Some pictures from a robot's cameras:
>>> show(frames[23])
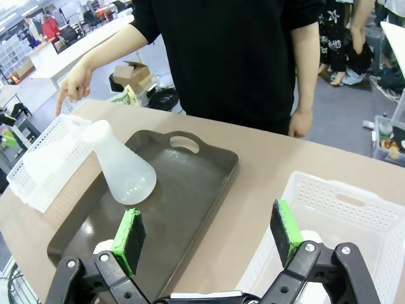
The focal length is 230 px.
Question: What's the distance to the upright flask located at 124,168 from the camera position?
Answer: Close to 40.0 cm.

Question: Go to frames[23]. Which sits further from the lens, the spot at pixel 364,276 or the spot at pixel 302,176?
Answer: The spot at pixel 302,176 lies farther out.

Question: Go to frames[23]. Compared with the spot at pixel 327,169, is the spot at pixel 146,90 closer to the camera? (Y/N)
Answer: N

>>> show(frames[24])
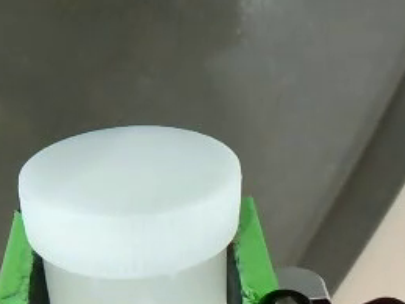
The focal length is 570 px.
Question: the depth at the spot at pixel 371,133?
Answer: Roughly 30.8 cm from the viewpoint.

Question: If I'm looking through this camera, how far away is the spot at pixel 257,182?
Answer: Roughly 31.2 cm.

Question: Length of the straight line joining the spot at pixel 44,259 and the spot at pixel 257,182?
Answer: Just about 19.9 cm.

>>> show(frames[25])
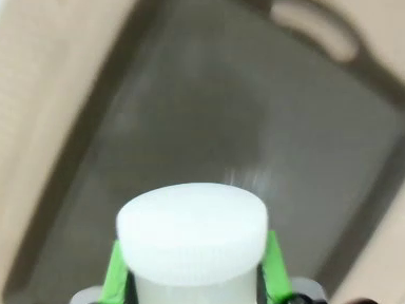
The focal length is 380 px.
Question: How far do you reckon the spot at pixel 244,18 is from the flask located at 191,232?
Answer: It's about 25.4 cm.

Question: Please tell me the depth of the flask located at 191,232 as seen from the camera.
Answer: Looks like 12.1 cm.

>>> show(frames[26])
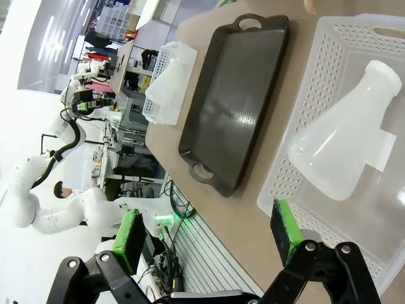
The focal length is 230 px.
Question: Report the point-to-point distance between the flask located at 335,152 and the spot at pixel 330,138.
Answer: Somewhere around 1.8 cm.

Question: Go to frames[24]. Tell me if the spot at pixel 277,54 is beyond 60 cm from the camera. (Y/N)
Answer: N

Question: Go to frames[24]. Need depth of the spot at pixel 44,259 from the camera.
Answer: The spot at pixel 44,259 sits about 12.5 cm away.

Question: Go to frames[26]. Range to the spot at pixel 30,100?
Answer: 346.8 cm.

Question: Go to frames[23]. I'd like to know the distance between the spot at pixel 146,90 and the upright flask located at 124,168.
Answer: Approximately 200.2 cm.

